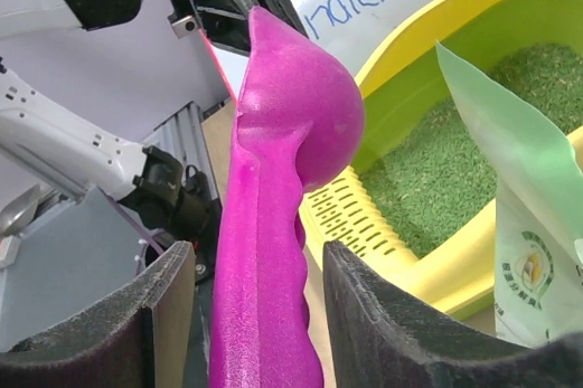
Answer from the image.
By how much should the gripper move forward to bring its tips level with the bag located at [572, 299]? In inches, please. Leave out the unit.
1.0
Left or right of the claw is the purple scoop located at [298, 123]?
right
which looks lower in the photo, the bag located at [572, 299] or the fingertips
the bag located at [572, 299]
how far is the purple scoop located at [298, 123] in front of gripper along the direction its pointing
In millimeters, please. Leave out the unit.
40
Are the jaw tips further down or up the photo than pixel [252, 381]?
up
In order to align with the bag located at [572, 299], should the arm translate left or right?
right
